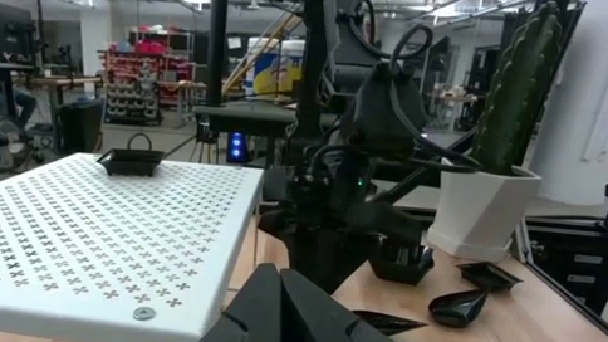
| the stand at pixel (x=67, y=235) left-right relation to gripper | left |
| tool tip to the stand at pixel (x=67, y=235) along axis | 14.1 centimeters |
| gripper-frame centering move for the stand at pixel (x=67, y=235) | left 12.4 centimeters / down 4.6 centimeters |
